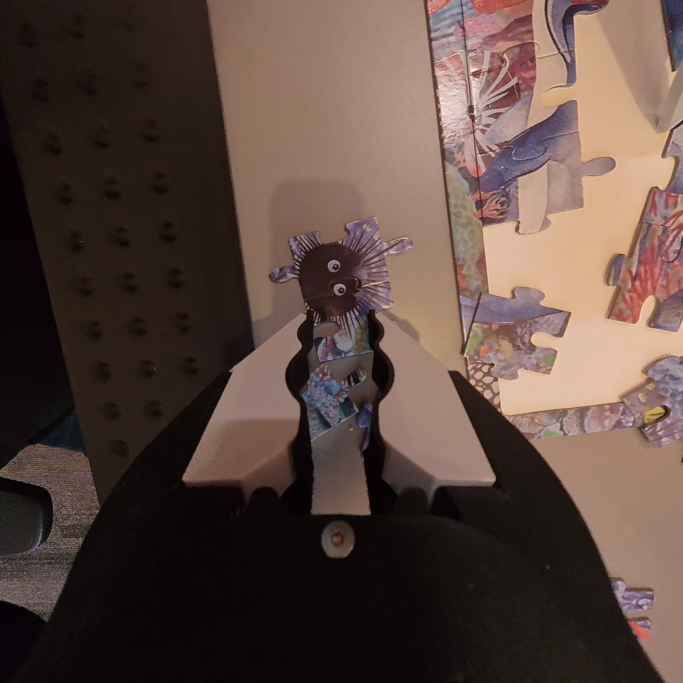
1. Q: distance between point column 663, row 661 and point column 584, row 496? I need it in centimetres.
12.4
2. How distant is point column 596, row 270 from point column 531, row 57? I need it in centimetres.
10.5
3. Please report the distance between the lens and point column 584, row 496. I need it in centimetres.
16.3
